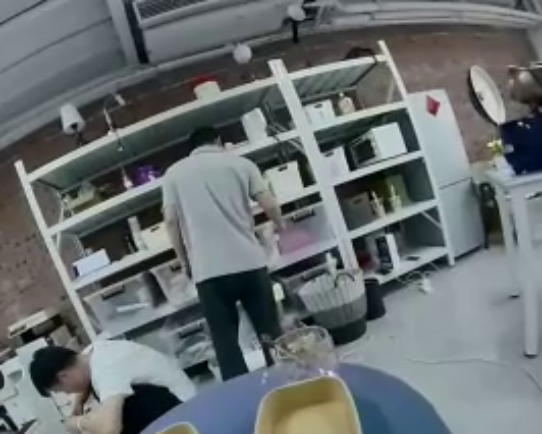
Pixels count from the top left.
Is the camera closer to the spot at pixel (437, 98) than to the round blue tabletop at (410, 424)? no
